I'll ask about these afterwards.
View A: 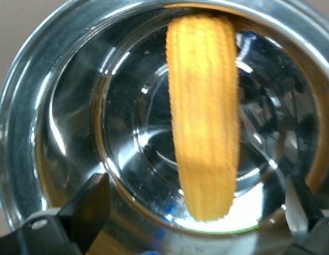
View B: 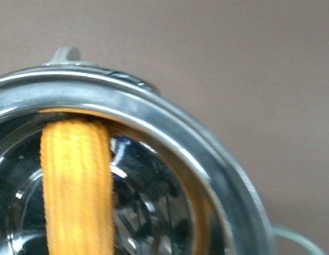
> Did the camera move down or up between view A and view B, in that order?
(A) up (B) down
A
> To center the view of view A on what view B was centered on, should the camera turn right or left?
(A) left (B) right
B
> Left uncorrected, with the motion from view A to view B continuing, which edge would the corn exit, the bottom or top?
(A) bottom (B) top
A
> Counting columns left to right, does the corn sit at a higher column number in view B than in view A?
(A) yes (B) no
B
